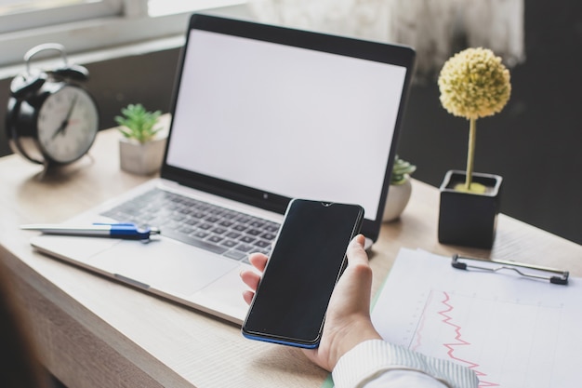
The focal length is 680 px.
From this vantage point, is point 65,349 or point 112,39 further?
point 112,39

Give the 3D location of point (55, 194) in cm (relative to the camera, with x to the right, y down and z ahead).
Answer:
(-39, 0, 113)

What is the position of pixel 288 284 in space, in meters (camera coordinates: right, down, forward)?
(0.00, 0.10, 0.77)

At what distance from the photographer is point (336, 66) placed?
0.96m

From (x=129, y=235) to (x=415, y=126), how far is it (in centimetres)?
120

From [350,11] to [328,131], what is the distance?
105 centimetres

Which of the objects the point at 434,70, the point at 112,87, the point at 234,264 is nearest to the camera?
the point at 234,264

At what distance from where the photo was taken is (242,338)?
0.76 meters

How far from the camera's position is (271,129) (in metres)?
1.03

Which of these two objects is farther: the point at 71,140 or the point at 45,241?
the point at 71,140

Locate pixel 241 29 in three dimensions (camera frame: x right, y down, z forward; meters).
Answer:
(-0.08, -0.26, 1.05)

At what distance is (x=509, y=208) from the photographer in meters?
1.89

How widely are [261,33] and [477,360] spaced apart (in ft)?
1.91

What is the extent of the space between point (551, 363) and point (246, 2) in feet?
5.06

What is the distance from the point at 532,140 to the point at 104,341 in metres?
1.31

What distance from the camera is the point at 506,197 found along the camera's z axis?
1.88 m

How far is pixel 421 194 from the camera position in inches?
44.6

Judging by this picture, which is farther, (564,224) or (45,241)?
(564,224)

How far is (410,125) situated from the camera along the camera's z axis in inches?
77.9

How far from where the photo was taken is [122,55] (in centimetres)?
159

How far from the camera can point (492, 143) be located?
6.02 ft

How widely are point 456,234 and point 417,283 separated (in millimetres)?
139

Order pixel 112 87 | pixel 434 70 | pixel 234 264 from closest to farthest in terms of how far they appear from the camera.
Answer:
pixel 234 264
pixel 112 87
pixel 434 70
